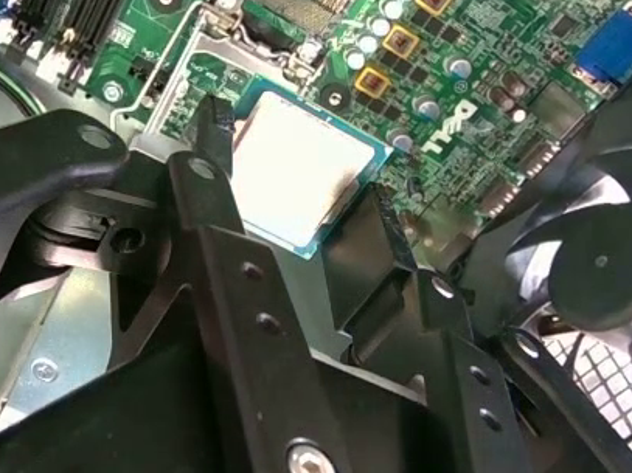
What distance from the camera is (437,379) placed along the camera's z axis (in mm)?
97

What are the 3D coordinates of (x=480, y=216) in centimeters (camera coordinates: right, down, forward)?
(7.1, -0.9, 27.7)

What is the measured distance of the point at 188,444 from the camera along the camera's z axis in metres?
0.066

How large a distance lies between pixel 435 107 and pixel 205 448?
0.197 meters

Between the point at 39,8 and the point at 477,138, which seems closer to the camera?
the point at 39,8

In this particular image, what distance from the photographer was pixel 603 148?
199 mm

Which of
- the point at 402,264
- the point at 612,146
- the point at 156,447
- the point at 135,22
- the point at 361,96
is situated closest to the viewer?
the point at 156,447

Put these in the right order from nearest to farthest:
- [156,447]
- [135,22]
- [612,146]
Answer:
1. [156,447]
2. [612,146]
3. [135,22]

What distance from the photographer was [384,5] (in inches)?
8.59

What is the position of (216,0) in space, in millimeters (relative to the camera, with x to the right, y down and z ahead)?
(-36, -86, 218)

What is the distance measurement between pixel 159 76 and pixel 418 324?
163 millimetres

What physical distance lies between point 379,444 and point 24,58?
19.5 cm

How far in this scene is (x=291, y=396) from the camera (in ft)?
0.234

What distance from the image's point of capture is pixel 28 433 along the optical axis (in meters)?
0.058

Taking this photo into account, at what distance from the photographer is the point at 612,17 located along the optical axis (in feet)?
0.764

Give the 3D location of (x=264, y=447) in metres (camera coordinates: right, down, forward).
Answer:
(-0.005, 0.021, 0.063)

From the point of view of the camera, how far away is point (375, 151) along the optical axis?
0.149 m

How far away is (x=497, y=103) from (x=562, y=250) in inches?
3.12

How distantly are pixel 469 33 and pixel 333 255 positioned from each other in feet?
0.411

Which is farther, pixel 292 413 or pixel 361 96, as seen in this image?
pixel 361 96

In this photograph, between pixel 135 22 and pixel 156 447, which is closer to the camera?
pixel 156 447

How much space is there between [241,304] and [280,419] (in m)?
0.018

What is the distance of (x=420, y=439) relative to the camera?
8.8cm
